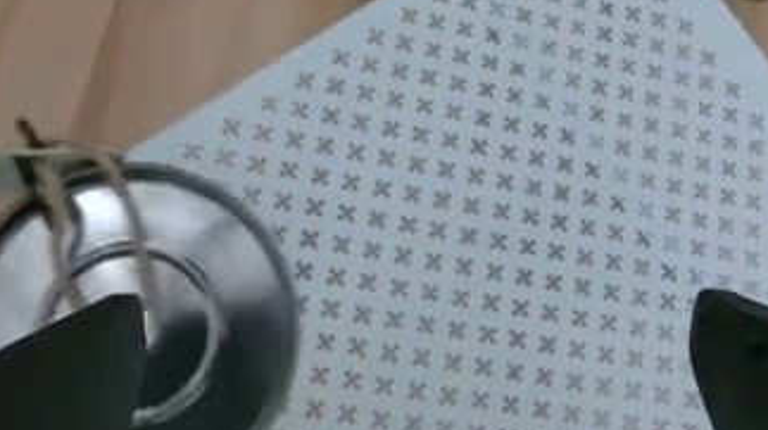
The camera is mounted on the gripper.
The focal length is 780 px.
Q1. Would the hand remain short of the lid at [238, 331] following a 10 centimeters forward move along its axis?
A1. No.

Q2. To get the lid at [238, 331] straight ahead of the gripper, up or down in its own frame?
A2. Down.

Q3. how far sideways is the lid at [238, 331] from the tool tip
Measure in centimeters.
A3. 3.6 centimeters to the left.

